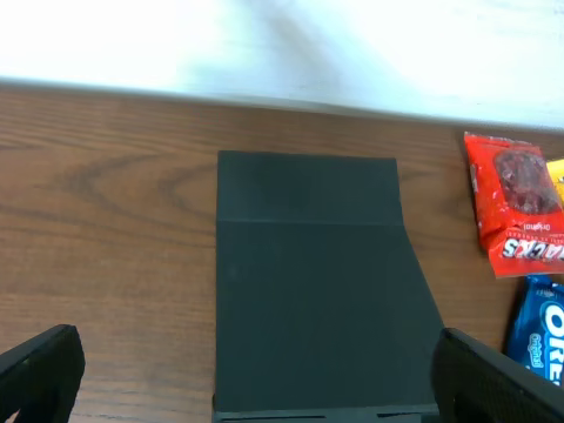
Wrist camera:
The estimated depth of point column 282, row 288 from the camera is 14 inches.
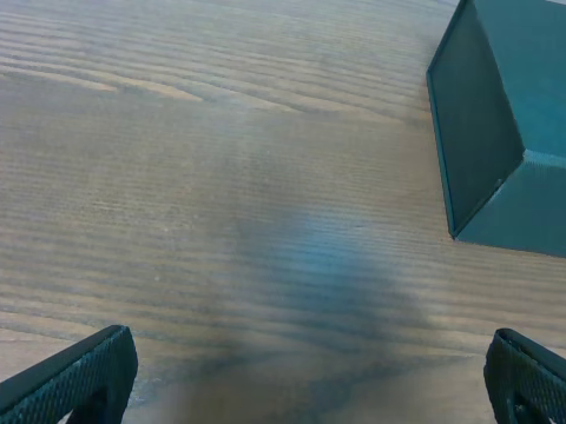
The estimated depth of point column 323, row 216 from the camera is 10 inches.
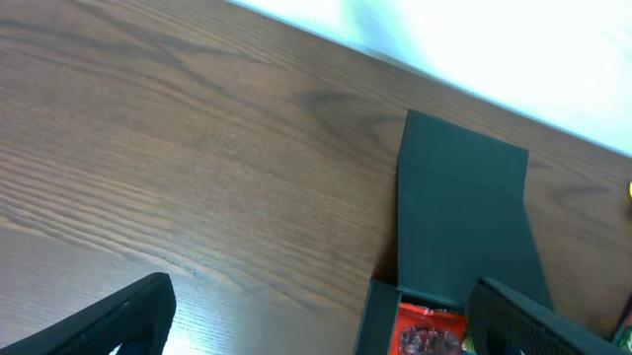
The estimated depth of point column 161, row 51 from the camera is 16 inches.
